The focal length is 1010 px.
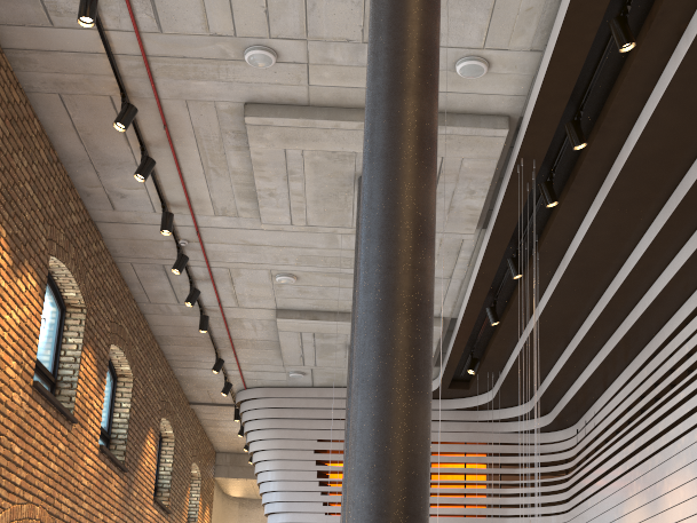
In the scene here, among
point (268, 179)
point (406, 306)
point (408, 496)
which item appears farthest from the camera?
point (268, 179)

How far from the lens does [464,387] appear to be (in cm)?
1671

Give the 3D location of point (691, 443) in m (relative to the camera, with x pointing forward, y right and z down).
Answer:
(10.26, 3.54, 1.87)

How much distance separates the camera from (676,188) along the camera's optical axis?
934 centimetres

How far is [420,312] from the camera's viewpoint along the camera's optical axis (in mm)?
4681

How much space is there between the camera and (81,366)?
11.2 m

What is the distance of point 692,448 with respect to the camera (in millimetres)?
10214

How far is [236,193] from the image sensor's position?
10.8 meters

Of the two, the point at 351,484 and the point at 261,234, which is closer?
the point at 351,484

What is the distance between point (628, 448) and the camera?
12506mm

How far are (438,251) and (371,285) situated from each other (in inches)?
285

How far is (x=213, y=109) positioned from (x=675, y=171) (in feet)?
13.6

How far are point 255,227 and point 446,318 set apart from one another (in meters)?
3.71

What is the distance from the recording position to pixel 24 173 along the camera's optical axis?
9132 mm

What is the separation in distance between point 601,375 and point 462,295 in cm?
233

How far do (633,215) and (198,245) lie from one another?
5048 millimetres

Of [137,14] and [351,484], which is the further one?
[137,14]

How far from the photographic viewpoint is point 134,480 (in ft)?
46.7

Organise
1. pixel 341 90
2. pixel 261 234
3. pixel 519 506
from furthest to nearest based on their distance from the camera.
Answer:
pixel 519 506, pixel 261 234, pixel 341 90

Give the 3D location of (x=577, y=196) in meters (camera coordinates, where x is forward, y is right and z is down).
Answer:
(10.02, 2.25, -0.63)

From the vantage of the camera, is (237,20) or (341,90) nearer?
(237,20)

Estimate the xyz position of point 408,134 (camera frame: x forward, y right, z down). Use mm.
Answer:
(4997, 290, -611)

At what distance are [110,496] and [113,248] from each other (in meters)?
3.20
